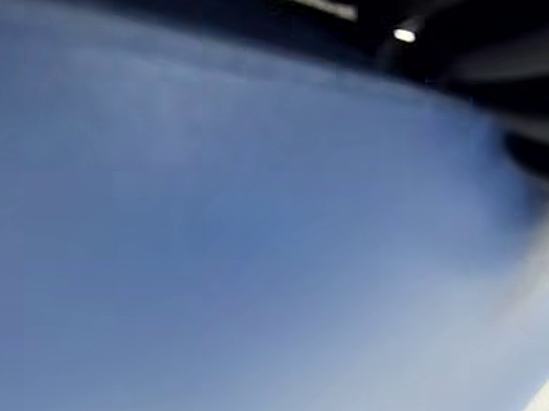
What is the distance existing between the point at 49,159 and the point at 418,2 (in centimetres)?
4.5

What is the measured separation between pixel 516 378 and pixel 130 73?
0.392 feet

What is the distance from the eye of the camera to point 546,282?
3.67 inches

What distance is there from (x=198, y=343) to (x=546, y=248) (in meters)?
0.076

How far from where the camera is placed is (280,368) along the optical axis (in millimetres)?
59

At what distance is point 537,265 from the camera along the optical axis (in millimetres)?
87

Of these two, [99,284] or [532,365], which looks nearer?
[99,284]

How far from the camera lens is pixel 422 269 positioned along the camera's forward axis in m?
0.068

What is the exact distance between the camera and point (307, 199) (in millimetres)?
50

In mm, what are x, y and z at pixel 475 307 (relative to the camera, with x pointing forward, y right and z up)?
(84, 42, -21)

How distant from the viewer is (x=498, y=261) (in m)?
0.079

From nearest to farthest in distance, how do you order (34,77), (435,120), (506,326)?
(34,77) < (435,120) < (506,326)

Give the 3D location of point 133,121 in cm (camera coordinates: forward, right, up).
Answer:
(3.9, -1.2, 0.7)

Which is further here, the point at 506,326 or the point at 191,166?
the point at 506,326

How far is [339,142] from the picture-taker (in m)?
0.049

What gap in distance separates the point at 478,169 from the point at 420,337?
0.112ft

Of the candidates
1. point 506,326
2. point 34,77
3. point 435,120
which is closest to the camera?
point 34,77

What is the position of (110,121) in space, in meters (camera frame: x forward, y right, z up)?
(0.039, -0.014, 0.007)

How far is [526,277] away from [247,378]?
6.8cm

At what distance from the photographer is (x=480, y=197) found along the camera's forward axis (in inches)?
2.63

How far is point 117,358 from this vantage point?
46mm

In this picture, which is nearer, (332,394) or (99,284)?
(99,284)
